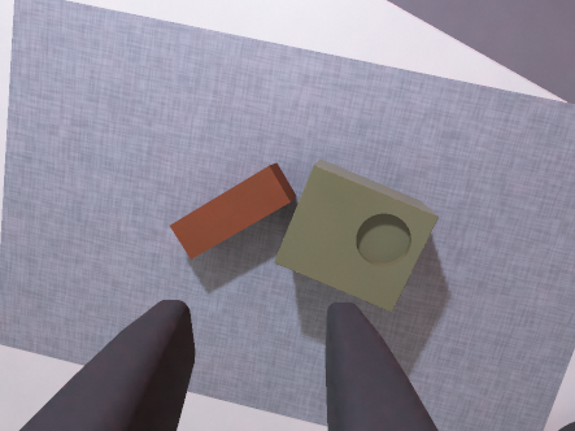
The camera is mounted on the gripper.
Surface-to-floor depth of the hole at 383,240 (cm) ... 1 cm
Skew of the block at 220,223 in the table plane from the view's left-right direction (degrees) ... 31 deg
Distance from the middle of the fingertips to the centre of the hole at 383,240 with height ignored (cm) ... 5 cm
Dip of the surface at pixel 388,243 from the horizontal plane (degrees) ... 0 deg
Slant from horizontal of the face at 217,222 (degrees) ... 0 deg
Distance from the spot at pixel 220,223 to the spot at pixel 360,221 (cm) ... 11 cm
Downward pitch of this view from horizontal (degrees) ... 78 deg
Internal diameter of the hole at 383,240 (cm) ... 4 cm
